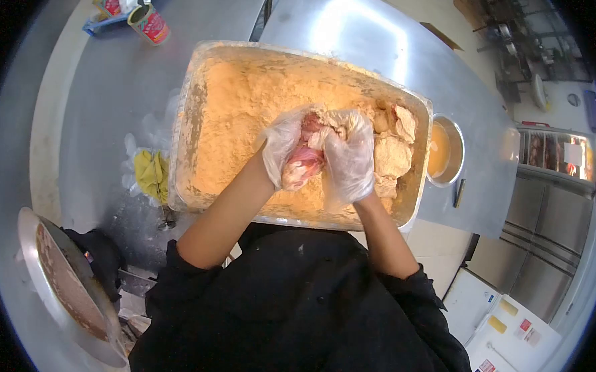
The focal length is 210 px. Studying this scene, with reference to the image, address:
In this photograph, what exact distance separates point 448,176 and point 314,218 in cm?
45.6

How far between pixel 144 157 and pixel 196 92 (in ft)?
0.748

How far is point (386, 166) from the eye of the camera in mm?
431

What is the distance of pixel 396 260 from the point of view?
0.971ft

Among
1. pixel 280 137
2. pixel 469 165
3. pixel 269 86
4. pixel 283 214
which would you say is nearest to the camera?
pixel 280 137

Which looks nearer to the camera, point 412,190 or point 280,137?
point 280,137

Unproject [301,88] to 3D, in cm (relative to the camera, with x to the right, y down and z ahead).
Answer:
(0.8, -22.1, 42.7)

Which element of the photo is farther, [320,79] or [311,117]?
[320,79]

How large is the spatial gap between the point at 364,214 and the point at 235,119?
34.8 centimetres

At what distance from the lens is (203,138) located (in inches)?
16.44

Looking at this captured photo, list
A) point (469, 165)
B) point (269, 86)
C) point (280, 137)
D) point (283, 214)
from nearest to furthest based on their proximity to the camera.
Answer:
point (280, 137)
point (283, 214)
point (269, 86)
point (469, 165)

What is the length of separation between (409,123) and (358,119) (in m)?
0.244

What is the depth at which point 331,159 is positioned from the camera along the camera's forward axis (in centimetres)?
24.7

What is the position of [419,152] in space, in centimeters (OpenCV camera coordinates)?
(28.9, -8.2, 42.2)

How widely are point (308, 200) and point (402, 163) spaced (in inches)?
9.10

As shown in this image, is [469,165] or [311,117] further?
[469,165]

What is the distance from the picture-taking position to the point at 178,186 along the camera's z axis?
32.7 centimetres

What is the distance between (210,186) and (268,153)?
0.859 feet

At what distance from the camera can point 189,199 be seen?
0.339m

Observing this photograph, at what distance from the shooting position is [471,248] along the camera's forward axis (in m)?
1.961

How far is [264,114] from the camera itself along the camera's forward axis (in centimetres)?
44.0

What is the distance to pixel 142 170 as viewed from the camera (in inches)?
16.32

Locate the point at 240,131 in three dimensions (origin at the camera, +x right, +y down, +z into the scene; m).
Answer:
(-0.134, -0.128, 0.457)
